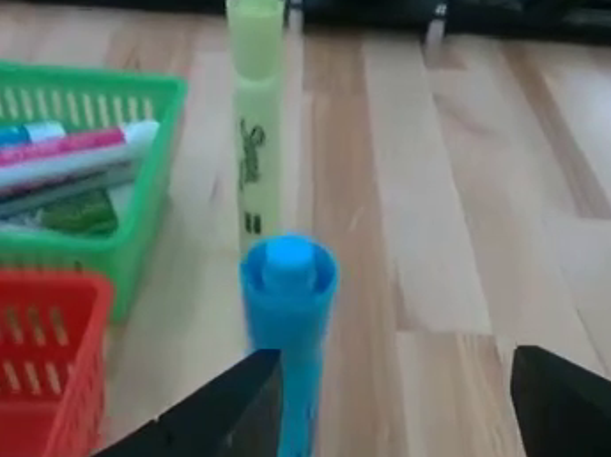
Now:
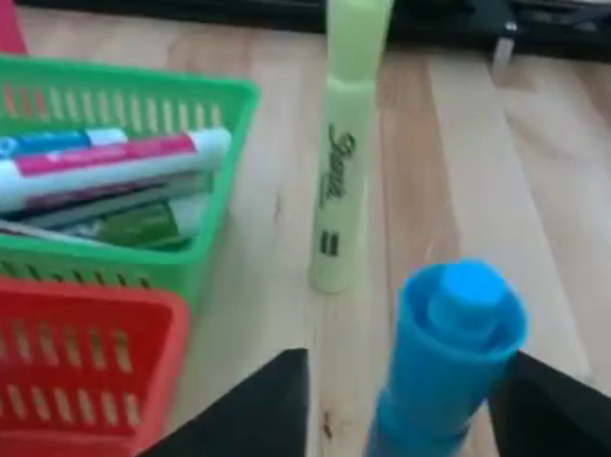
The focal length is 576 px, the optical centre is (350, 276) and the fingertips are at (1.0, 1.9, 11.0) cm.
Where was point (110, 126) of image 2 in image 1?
[49, 121]
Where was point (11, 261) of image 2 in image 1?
out of view
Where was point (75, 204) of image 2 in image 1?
[16, 196]
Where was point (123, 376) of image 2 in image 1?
[61, 348]
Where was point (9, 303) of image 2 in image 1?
out of view
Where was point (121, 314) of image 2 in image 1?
[54, 295]
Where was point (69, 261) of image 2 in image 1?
[9, 249]
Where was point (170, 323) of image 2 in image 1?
[95, 301]
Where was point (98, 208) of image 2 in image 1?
[39, 198]
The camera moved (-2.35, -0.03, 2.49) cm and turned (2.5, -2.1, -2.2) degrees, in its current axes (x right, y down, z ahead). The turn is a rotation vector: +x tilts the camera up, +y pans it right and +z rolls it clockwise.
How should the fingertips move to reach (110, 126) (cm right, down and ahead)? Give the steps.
Same point in image 1: (49, 121)
Lens distortion: small, but the point shifts too little to triangulate reliably
Depth ≈ 25.2 cm
Right of the camera = (x - centre x) * depth / focal length = (110 - 350) * 25.2 / 576 = -10.5 cm
Down from the camera = (y - centre y) * depth / focal length = (126 - 276) * 25.2 / 576 = -6.6 cm
Offset = (right, down, depth) - fingertips = (-10.5, -6.6, 25.2) - (1.0, 1.9, 11.0) = (-11.5, -8.5, 14.2) cm
Between the fingers? no
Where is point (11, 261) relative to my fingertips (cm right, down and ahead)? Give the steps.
Same point in image 1: out of view, so can't triangulate
Depth ≈ 16.5 cm
Right of the camera = (x - centre x) * depth / focal length = (11 - 350) * 16.5 / 576 = -9.7 cm
Down from the camera = (y - centre y) * depth / focal length = (261 - 276) * 16.5 / 576 = -0.4 cm
Offset = (right, down, depth) - fingertips = (-9.7, -0.4, 16.5) - (1.0, 1.9, 11.0) = (-10.7, -2.3, 5.5) cm
Between the fingers? no
